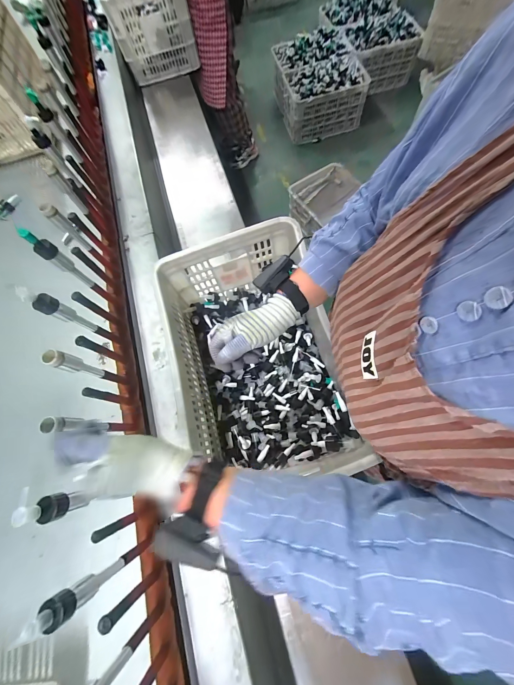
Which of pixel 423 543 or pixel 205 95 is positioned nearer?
pixel 423 543

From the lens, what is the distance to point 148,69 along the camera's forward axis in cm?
114.8

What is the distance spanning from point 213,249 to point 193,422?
38.5cm

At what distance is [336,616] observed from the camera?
0.766ft

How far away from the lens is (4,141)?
0.816 m

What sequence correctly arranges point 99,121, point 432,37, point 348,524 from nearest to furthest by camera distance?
point 348,524 → point 99,121 → point 432,37

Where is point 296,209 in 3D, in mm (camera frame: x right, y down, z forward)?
(228, -767, 1510)

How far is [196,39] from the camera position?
1140mm

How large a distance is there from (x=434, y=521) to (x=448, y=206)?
0.248 meters

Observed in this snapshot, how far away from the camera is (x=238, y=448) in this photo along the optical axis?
0.631 meters

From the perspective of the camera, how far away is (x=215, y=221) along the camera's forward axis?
0.988 metres

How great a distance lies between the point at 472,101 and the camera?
19.3cm

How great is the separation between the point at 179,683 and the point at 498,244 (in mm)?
724

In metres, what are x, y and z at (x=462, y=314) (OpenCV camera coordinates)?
(0.147, -0.020, 0.186)

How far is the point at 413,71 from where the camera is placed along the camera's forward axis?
184.0 cm

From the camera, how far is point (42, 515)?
30.9cm

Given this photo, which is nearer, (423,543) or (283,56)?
(423,543)

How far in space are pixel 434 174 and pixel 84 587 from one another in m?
0.582

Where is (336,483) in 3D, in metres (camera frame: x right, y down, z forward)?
(0.094, 0.167, 0.309)

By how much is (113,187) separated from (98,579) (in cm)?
93.5

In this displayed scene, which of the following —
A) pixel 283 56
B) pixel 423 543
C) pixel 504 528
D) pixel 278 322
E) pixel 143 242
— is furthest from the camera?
pixel 283 56

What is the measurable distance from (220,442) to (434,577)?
51.5 cm

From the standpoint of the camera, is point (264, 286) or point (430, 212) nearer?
point (430, 212)
